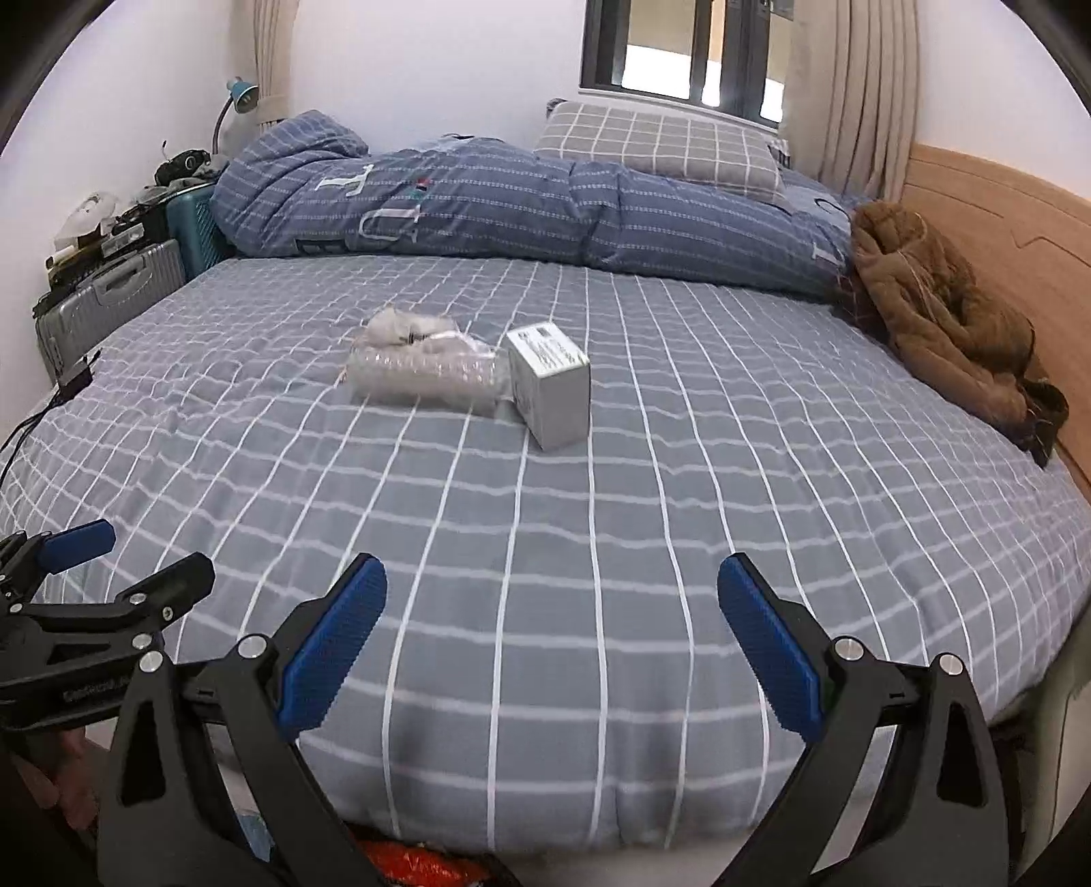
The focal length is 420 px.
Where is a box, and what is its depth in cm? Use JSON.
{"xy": [551, 384], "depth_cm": 28.6}
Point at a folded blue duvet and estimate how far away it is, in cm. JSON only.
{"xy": [512, 205], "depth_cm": 71.2}
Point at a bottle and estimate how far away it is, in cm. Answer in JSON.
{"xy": [423, 372], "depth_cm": 33.5}
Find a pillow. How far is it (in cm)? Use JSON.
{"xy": [655, 147], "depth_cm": 80.2}
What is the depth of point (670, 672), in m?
0.183
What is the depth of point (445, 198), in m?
0.715
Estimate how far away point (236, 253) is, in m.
0.853
